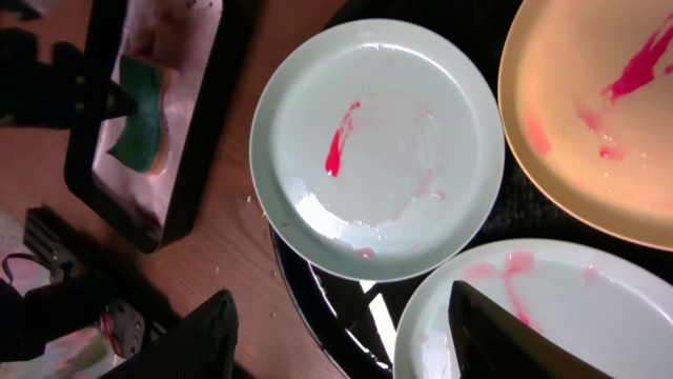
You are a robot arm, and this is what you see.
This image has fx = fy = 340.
With respect to the fingers, the yellow plate @ [599, 105] is located on the right.
To be aimed dead at the yellow plate @ [599, 105], I should move in my camera view up.
Moving straight along its axis, the tool tip reaches the level of the yellow plate @ [599, 105] after 5 inches.
